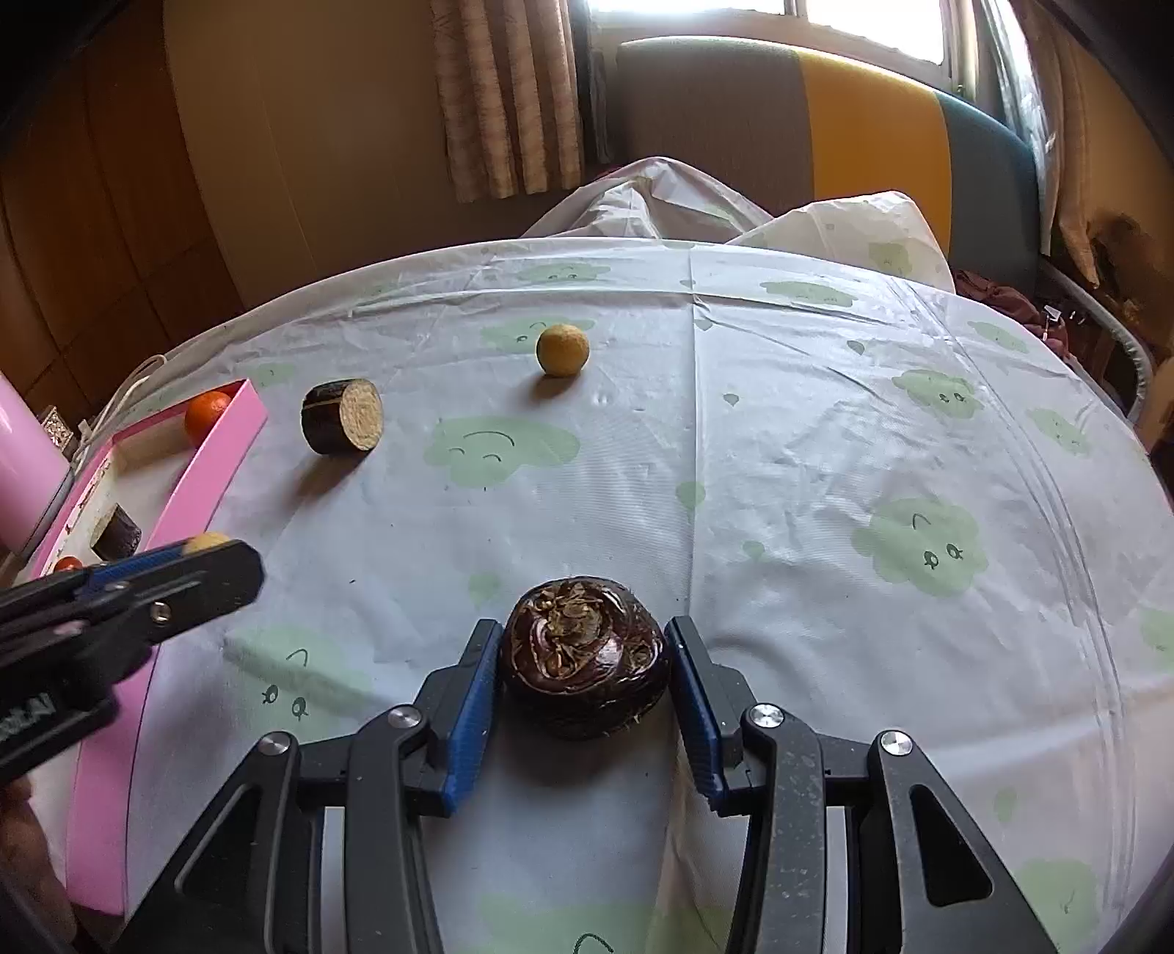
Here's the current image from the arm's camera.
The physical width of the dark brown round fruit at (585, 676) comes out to 4.0 cm.
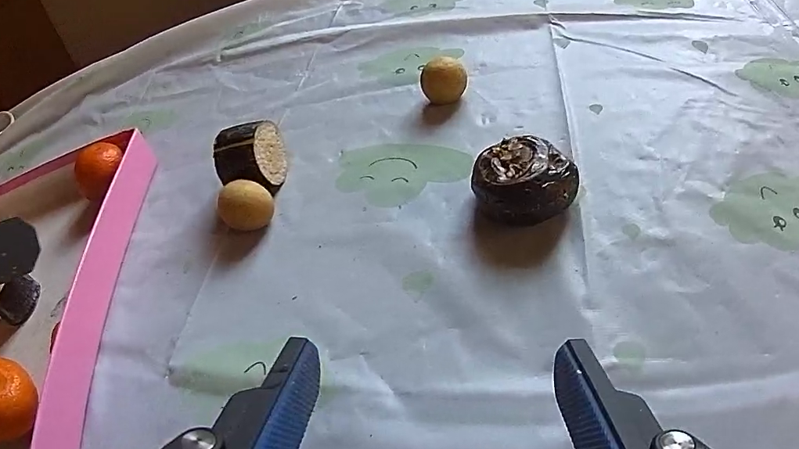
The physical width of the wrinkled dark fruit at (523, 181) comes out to 4.4 cm.
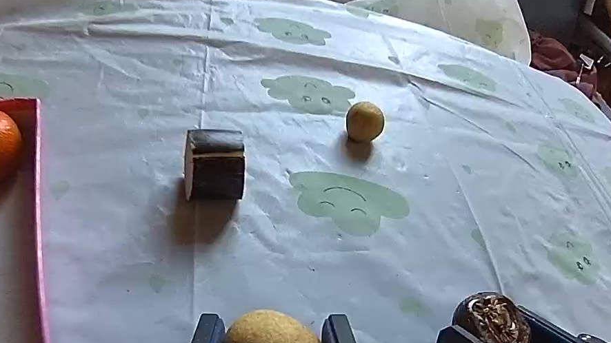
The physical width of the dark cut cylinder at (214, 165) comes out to 2.8 cm.
